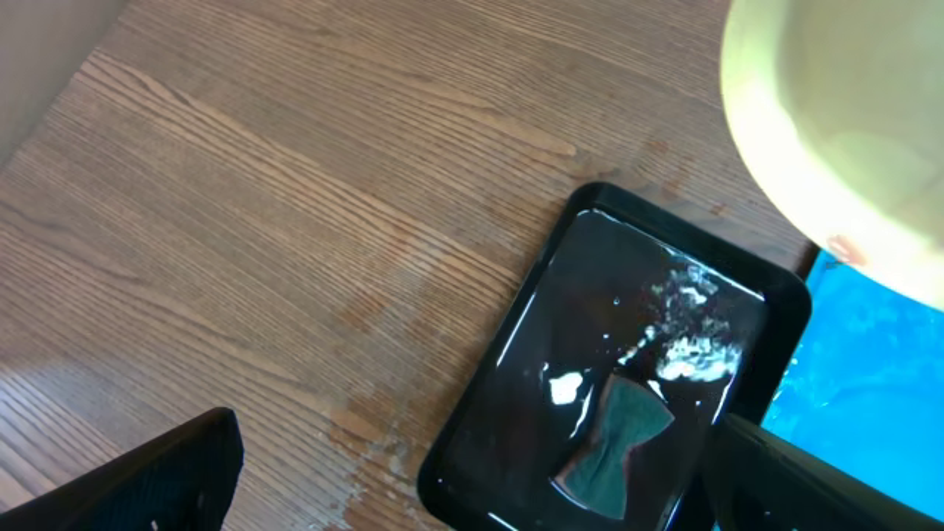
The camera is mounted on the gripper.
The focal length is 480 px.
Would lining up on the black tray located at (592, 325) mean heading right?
yes
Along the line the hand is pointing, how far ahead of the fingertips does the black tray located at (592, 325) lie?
Approximately 25.0 centimetres.
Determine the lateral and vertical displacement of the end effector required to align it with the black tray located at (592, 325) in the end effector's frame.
9.4 centimetres to the right, 13.6 centimetres down.
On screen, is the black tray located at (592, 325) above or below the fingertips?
Above.
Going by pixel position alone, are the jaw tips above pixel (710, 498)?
Yes.
